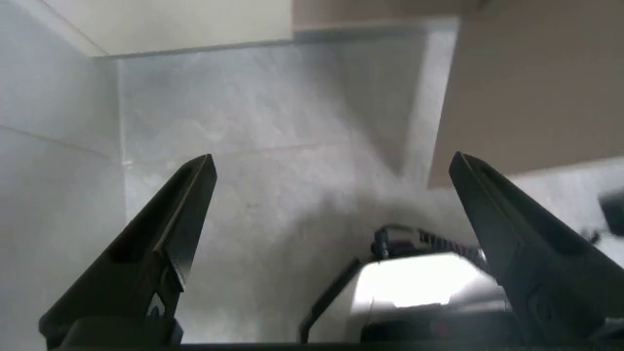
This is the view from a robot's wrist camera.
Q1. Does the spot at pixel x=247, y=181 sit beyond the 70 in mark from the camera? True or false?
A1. false

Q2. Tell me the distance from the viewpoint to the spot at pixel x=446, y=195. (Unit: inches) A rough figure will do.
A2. 31 in

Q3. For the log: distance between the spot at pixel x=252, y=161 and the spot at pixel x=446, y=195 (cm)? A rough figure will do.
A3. 49 cm

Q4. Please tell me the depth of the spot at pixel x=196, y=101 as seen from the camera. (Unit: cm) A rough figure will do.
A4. 78 cm

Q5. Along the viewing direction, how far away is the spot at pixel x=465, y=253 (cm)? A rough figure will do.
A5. 54 cm

